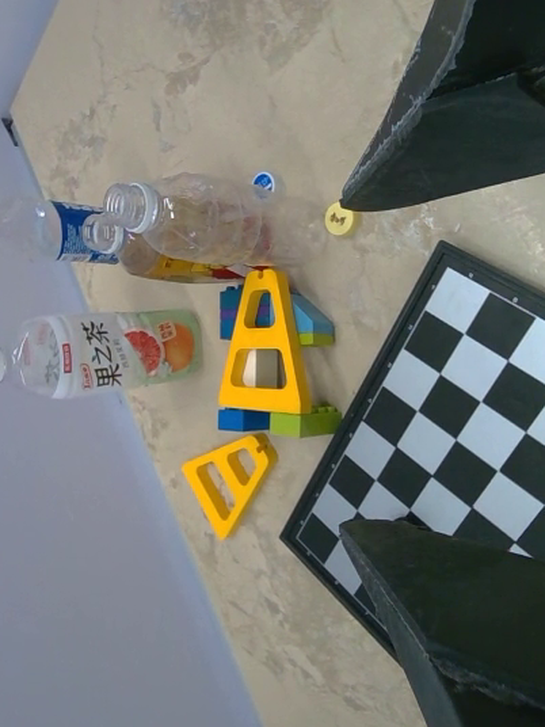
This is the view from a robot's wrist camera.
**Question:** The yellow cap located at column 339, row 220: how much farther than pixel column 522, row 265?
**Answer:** 79 mm

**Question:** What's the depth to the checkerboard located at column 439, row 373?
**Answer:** 398 mm

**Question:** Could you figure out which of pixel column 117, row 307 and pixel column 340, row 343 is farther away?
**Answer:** pixel column 117, row 307

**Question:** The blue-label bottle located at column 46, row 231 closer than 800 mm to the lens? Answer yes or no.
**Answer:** yes

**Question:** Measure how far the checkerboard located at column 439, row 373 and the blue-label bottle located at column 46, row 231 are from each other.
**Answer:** 372 mm

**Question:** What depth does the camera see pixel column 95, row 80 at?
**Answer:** 670 mm

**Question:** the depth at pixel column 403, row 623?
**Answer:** 101 mm

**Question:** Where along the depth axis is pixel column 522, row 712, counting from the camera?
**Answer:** 75 mm

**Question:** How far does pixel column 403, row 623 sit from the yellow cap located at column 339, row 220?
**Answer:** 391 mm

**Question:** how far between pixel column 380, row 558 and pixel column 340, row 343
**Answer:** 359 mm

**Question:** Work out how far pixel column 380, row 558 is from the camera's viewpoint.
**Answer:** 125 mm

